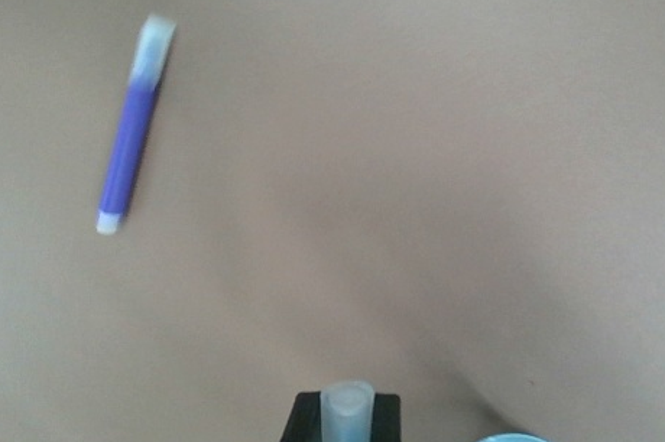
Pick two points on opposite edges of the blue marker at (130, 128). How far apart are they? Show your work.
Actual size ≈ 14.4 cm
Endpoints: (103, 232), (161, 17)
Size in pixels = √((161 − 103)² + (232 − 17)²) = 223 px
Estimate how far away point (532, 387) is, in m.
0.37
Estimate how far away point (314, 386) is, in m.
0.39
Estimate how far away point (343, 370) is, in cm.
38.1
